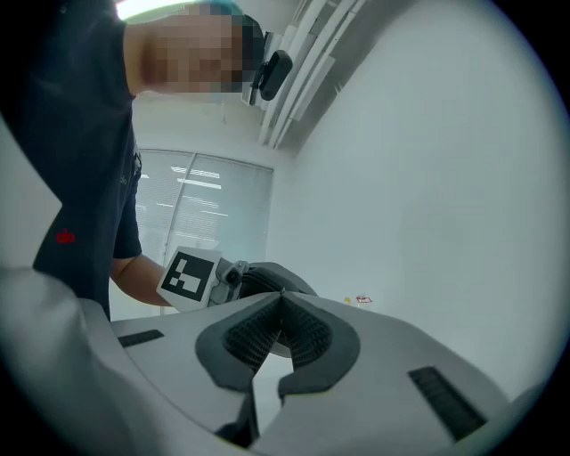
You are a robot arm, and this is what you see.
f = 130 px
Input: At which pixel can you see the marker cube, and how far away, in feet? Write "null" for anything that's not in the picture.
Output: (x=188, y=274), 0.5 ft
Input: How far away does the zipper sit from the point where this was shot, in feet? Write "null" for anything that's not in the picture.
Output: null
